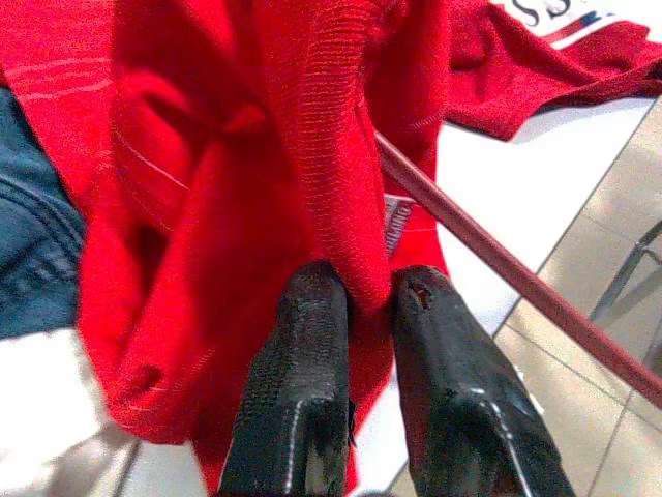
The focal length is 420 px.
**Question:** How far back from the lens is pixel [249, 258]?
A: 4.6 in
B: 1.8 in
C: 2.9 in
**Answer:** A: 4.6 in

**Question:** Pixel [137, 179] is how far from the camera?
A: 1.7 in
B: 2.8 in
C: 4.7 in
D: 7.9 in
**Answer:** C: 4.7 in

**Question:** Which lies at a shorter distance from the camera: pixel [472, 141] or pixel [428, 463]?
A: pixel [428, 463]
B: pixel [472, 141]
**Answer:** A: pixel [428, 463]

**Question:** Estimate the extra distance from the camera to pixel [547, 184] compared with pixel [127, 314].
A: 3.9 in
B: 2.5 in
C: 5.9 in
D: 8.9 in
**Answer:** C: 5.9 in

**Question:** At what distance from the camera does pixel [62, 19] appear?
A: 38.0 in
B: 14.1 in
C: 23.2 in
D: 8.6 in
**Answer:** D: 8.6 in

